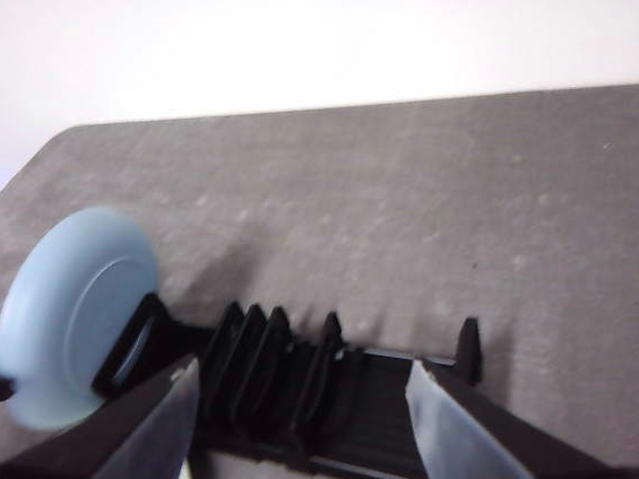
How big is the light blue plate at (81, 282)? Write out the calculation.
Actual size ~ 18.2 cm
Edge pixels: (19, 423), (118, 214)
Apparent size = sqrt((118 - 19)**2 + (423 - 214)**2) = 231 px
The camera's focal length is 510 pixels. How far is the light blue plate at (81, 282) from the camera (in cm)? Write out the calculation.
Depth = focal length * actual size / apparent size = 510 * 18.2 / 231 = 40.2 cm
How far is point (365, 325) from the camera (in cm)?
49.3
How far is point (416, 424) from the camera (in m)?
0.123
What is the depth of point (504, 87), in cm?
66.1
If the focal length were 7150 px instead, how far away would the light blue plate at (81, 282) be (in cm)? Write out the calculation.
Depth = focal length * actual size / apparent size = 7150 * 18.2 / 231 = 563.3 cm
